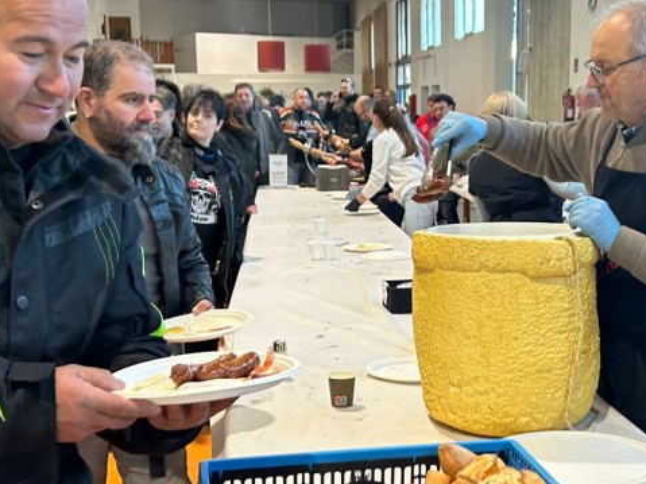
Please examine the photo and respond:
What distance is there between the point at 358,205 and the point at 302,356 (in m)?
4.39

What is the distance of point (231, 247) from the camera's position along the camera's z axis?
548 cm

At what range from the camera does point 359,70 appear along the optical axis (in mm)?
26082

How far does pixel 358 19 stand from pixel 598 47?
2483cm

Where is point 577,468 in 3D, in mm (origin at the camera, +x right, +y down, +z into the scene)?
(449, 399, 1658)

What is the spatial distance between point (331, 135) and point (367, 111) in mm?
1971

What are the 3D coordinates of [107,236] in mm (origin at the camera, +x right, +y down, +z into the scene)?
(-334, -7, 1571)

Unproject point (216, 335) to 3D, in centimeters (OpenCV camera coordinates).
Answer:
(-24, 22, 227)

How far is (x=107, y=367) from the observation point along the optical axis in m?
1.65

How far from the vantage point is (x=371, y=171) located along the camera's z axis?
766 centimetres

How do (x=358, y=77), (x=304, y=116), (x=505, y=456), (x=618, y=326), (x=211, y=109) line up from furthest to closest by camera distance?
1. (x=358, y=77)
2. (x=304, y=116)
3. (x=211, y=109)
4. (x=618, y=326)
5. (x=505, y=456)

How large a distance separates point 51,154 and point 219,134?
13.9ft

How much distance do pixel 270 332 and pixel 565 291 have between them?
1.45 metres

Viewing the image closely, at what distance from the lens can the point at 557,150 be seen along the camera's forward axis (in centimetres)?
271

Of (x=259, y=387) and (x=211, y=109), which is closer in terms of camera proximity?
(x=259, y=387)

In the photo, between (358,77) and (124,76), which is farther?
(358,77)

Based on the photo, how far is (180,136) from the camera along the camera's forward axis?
5302mm

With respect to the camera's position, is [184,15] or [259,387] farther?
[184,15]

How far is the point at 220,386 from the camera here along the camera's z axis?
1.38 metres

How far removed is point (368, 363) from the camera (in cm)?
258

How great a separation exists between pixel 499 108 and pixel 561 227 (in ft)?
8.58

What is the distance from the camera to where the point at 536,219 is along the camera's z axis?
4877mm

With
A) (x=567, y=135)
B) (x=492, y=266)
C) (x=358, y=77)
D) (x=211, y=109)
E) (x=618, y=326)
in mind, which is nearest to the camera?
(x=492, y=266)
